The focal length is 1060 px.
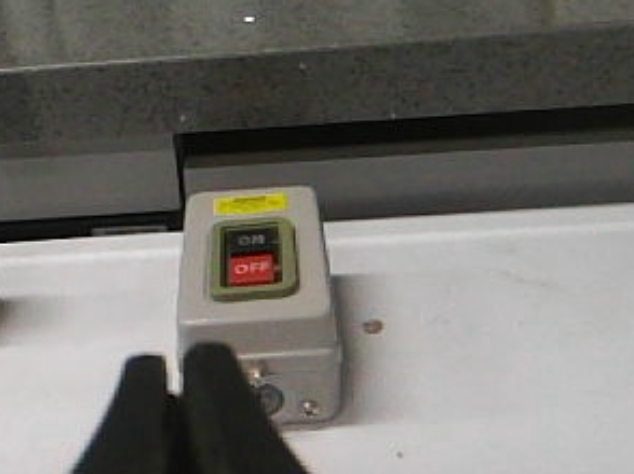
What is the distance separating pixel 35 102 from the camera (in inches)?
19.10

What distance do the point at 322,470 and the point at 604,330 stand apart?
138 mm

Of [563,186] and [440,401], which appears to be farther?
[563,186]

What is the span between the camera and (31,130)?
1.614 ft

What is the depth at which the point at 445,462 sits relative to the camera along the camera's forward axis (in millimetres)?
387

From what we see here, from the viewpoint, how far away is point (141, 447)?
0.296ft

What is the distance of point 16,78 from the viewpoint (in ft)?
1.57

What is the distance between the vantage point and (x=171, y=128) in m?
0.50

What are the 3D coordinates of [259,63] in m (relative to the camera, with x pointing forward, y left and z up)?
(0.483, 0.026, 0.079)

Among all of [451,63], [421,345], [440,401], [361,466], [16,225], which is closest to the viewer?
[361,466]

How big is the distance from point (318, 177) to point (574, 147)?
0.398 ft

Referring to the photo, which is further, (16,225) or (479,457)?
(16,225)

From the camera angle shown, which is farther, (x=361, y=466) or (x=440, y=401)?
(x=440, y=401)

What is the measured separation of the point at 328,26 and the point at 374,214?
97mm

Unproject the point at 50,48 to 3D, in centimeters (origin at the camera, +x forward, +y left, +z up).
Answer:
(50.2, 12.9, 9.2)

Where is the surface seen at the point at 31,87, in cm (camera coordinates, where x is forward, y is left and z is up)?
(48.1, 13.3, 6.9)

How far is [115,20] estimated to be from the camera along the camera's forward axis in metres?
0.54

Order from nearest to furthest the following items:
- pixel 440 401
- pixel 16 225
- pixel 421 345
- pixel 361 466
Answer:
pixel 361 466 < pixel 440 401 < pixel 421 345 < pixel 16 225

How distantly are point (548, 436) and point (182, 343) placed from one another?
0.13 metres

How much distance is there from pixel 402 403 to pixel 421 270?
9.4 centimetres

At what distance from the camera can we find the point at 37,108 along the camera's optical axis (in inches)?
19.15

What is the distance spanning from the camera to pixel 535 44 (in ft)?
1.59

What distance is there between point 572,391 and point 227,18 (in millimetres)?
241
